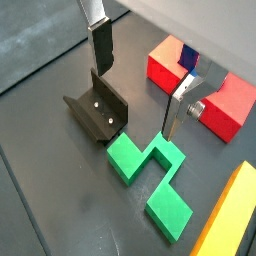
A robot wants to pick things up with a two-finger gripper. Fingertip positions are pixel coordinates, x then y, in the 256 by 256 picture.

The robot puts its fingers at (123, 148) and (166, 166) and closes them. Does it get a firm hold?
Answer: No

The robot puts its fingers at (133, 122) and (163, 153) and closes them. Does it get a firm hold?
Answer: No

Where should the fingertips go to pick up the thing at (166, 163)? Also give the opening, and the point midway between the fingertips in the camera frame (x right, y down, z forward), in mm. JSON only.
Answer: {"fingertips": [[159, 176], [189, 230]], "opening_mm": 83, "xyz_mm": [86, 99, 278]}

